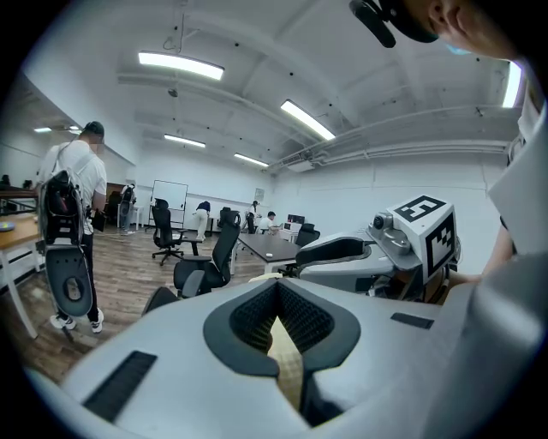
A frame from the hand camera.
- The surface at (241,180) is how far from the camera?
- 5.5 m
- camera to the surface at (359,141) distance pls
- 3.0 m
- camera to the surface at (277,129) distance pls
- 3.2 m
